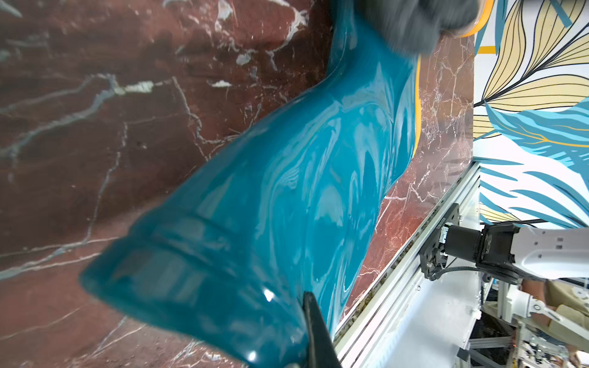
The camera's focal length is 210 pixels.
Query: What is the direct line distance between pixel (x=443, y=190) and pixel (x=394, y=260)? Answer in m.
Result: about 0.216 m
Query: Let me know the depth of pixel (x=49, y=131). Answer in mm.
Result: about 107 mm
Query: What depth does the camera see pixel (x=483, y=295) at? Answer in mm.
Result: about 817 mm
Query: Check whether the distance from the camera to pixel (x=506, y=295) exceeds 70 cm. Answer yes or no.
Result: yes
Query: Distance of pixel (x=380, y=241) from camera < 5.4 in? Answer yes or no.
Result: no
